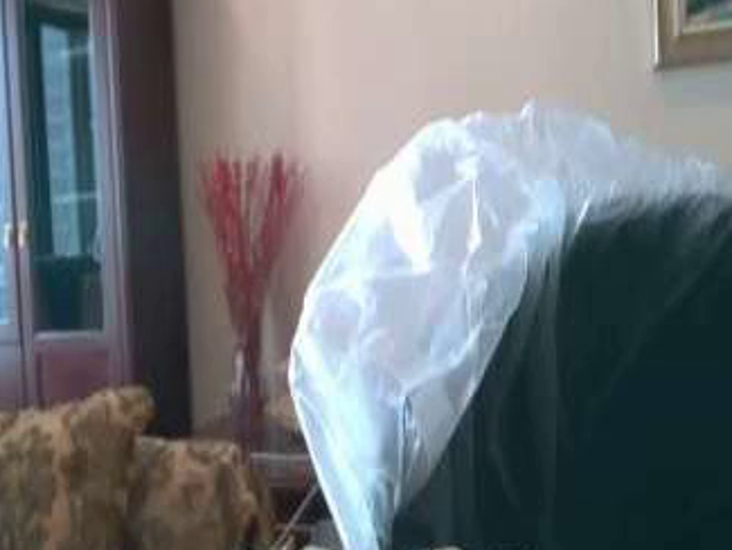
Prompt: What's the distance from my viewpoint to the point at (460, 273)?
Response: From the lens, the point at (460, 273) is about 0.6 feet away.

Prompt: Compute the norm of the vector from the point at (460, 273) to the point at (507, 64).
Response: The point at (460, 273) and the point at (507, 64) are 8.3 feet apart.

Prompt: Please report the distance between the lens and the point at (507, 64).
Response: The distance between the camera and the point at (507, 64) comes out to 8.6 feet.

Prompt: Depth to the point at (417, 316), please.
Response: The point at (417, 316) has a depth from the camera of 0.6 feet.

